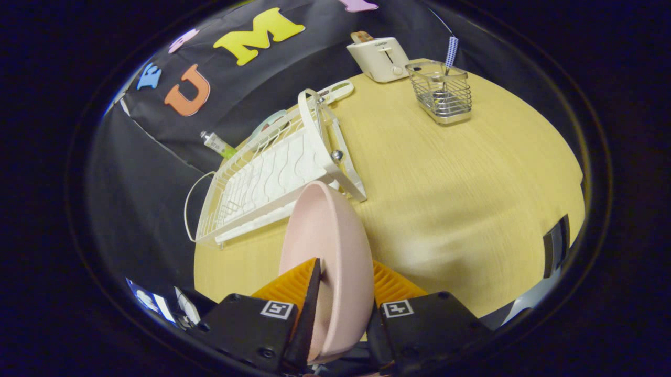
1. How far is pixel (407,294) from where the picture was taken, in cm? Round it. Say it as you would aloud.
Eight centimetres
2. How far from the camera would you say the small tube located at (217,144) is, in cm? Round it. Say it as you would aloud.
Forty-eight centimetres
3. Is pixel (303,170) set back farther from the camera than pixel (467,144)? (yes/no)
Yes
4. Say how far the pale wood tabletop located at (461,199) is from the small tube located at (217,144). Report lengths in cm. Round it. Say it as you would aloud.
Seventy-one centimetres
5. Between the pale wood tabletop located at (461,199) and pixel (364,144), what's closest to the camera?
The pale wood tabletop located at (461,199)
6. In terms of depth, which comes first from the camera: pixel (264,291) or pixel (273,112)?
Pixel (264,291)
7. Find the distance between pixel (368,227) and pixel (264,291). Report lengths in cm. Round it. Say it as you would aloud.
Fourteen centimetres
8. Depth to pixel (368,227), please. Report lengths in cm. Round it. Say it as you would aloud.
Nineteen centimetres
